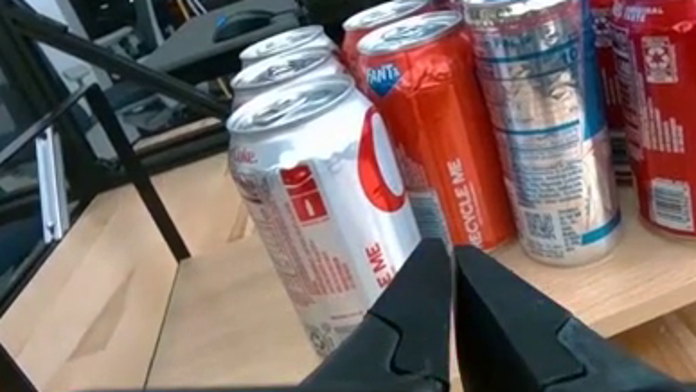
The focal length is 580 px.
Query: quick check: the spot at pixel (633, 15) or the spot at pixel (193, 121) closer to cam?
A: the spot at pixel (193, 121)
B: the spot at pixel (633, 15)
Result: B
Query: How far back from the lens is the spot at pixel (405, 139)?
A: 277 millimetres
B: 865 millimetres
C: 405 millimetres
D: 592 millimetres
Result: A
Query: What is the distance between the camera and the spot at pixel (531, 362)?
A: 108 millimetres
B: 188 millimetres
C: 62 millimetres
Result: C
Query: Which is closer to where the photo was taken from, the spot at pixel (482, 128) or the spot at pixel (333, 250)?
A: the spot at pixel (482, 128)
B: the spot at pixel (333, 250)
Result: B
